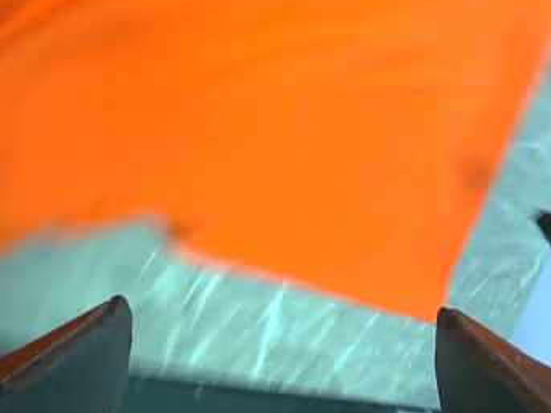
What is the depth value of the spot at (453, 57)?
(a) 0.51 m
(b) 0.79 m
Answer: a
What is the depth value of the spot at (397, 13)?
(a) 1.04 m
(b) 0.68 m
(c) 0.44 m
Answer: c
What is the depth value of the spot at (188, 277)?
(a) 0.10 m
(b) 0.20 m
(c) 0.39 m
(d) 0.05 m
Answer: c
